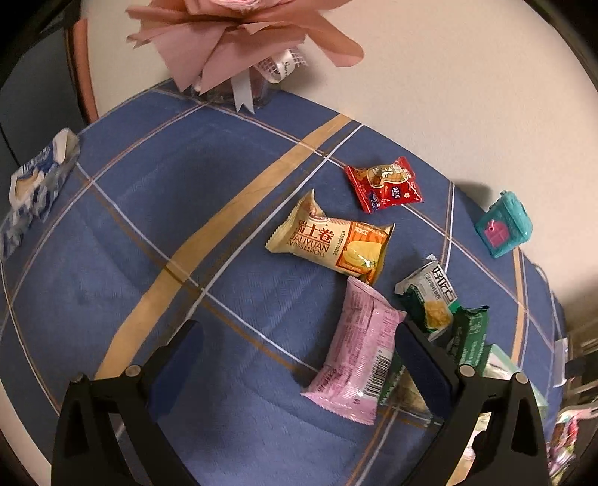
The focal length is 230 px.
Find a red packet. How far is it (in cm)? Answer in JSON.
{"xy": [381, 186], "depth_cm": 23.7}
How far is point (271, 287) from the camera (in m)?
0.193
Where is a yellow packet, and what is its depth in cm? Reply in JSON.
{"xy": [347, 247], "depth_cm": 18.4}
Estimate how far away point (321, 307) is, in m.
0.193
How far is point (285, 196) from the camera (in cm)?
24.0
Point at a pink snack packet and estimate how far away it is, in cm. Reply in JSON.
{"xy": [347, 385], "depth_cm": 14.0}
